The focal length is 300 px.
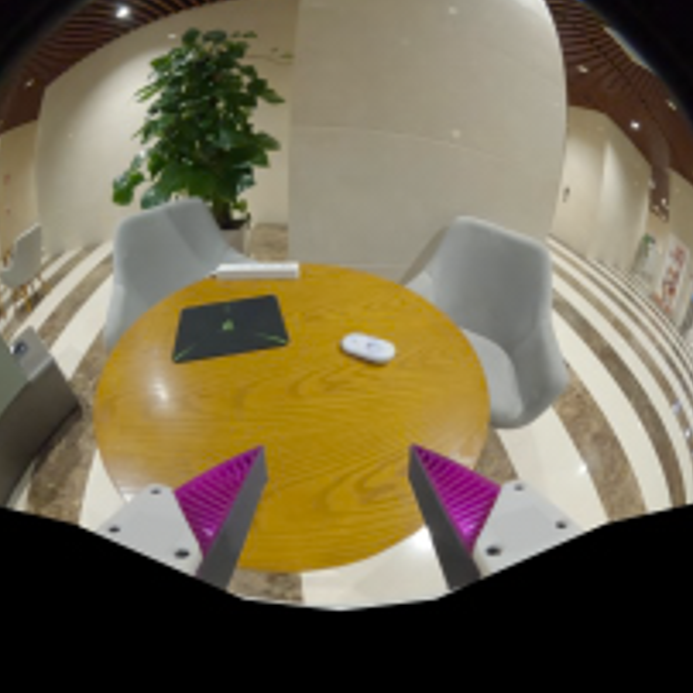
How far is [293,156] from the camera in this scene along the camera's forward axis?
0.988 m

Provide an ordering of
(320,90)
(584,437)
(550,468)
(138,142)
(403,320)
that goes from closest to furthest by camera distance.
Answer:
(403,320) < (320,90) < (550,468) < (584,437) < (138,142)

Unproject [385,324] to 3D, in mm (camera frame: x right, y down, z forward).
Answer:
(90, -51, 682)

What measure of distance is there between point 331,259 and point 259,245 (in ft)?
7.036

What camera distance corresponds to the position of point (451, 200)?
47.33 inches

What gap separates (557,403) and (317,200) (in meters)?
1.945

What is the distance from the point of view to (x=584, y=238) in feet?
15.653

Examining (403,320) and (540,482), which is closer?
(403,320)

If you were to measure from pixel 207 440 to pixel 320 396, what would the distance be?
202mm

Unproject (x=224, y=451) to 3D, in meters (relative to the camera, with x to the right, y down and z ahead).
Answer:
(-0.179, 0.156, 0.401)

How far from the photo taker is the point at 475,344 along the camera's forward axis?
119.2 centimetres

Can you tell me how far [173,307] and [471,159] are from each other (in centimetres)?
131.9

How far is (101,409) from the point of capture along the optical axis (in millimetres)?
405

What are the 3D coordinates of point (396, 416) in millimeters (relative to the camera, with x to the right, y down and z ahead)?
(82, 115, 479)

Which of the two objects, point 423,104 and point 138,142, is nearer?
point 423,104

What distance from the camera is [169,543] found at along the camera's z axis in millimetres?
64

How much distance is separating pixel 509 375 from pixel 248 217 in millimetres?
1931

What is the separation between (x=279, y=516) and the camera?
1.095 ft

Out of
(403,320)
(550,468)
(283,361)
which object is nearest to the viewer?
(283,361)

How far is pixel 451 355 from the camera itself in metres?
0.615

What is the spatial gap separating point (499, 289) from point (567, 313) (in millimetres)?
2318

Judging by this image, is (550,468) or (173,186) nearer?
(173,186)

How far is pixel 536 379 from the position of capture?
0.900 meters
